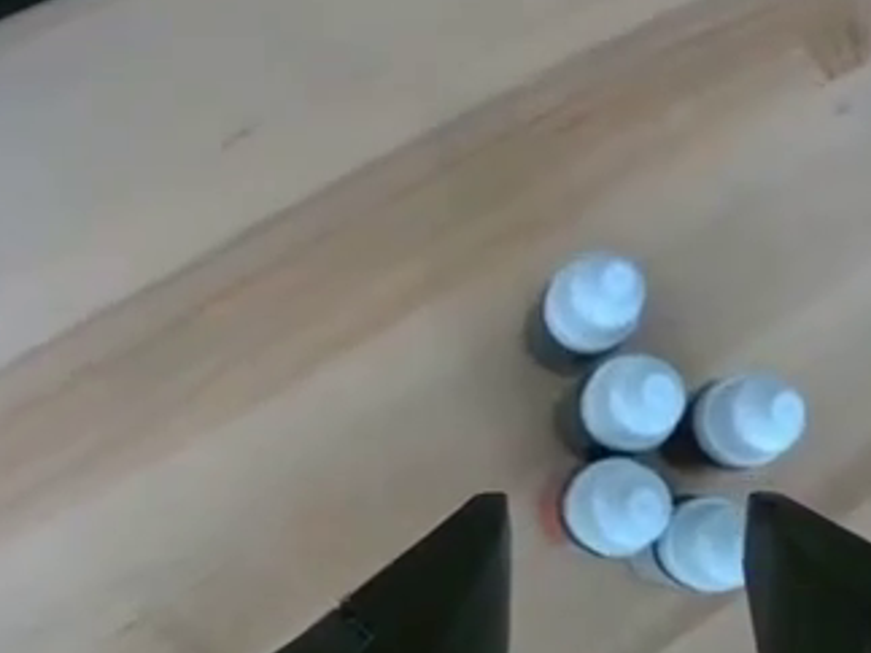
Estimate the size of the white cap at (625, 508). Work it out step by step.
Actual span: about 1.9 cm
Edge pixels: (564, 508), (670, 508)
Span in pixels = 670 - 564 = 106 px
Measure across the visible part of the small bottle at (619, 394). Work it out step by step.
Actual span: about 1.7 cm
Edge pixels: (616, 358), (625, 452)
Span in pixels = sqrt((625 - 616)^2 + (452 - 358)^2) = 94 px
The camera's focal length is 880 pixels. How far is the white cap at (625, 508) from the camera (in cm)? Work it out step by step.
Depth = focal length * actual span / span in pixels = 880 * 1.9 / 106 = 15.8 cm
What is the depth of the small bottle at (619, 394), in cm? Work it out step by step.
Depth = focal length * actual span / span in pixels = 880 * 1.7 / 94 = 15.9 cm
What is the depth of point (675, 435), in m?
0.19
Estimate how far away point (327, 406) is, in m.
0.18
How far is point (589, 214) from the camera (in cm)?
20.1
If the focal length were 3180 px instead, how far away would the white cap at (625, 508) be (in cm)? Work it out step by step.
Depth = focal length * actual span / span in pixels = 3180 * 1.9 / 106 = 57.0 cm
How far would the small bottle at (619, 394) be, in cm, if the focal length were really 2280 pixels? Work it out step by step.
Depth = focal length * actual span / span in pixels = 2280 * 1.7 / 94 = 41.2 cm
